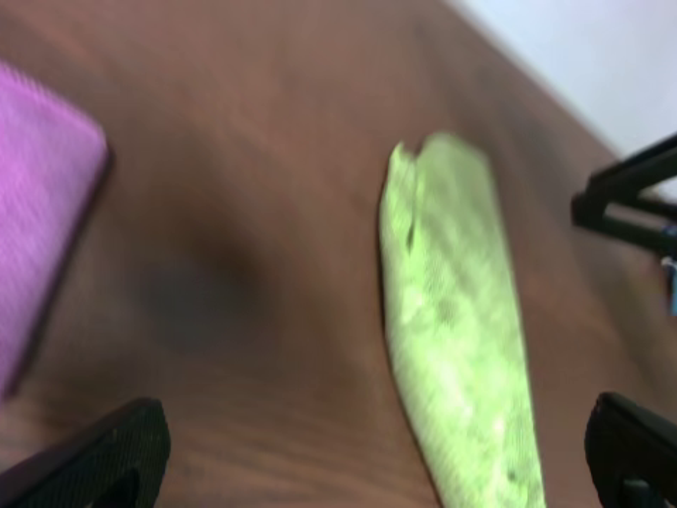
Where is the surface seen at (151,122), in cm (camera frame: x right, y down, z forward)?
(-10.0, -7.1, 25.4)

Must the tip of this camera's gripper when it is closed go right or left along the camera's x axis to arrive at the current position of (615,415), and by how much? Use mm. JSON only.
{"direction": "right", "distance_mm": 46}

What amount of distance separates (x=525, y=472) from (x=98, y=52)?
0.36 m

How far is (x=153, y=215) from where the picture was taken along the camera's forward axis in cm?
23.6

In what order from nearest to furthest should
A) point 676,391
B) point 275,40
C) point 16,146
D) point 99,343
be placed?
point 16,146, point 99,343, point 275,40, point 676,391

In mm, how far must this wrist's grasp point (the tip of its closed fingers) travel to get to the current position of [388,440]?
191

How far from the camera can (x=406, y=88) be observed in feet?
1.34

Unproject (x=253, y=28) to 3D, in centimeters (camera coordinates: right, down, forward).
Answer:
(-5.9, -15.7, 32.4)

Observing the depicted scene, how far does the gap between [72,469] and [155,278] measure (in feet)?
0.54

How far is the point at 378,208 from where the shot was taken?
1.089ft

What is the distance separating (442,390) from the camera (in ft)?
0.89

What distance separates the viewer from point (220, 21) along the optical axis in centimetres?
30.9

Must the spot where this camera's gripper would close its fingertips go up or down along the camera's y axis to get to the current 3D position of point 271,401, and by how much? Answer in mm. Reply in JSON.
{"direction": "down", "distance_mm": 41}

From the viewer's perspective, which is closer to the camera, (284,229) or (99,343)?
(99,343)

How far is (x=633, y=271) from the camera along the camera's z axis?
56.4 centimetres

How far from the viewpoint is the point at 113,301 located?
0.21m

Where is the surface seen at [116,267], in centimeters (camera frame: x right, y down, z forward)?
(-10.2, 0.6, 21.8)

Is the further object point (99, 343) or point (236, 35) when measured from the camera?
point (236, 35)

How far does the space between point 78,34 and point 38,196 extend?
12.4cm

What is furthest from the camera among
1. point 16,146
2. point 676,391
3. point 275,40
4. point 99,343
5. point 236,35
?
point 676,391

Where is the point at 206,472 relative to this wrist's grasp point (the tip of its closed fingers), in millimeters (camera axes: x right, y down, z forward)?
(-64, 64, 114)

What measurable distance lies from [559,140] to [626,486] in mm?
577

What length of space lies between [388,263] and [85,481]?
243 mm

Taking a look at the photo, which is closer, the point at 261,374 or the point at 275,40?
the point at 261,374

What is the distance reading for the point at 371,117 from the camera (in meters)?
0.36

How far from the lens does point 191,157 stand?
26.0 cm

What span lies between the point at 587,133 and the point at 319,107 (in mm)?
491
